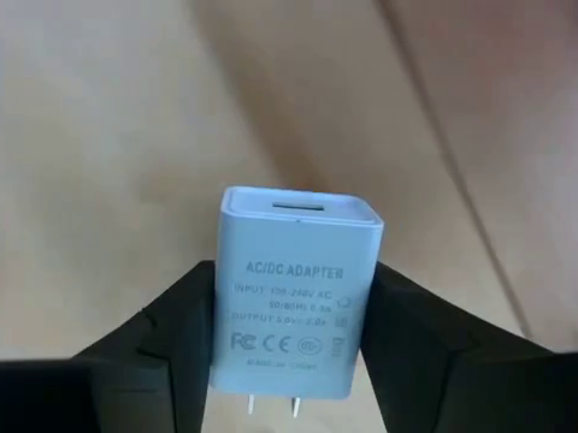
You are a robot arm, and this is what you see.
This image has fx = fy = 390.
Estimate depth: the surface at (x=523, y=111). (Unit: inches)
Approximately 4.4 inches.
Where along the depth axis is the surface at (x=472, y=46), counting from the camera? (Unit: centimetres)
The depth is 10.6 centimetres.
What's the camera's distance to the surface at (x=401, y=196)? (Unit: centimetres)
Roughly 11.7 centimetres from the viewpoint.
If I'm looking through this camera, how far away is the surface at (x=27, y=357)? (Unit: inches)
The surface at (x=27, y=357) sits about 5.1 inches away.
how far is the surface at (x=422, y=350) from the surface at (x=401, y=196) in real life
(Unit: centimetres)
Somewhere around 5.4 centimetres.
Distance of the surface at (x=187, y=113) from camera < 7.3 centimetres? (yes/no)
no
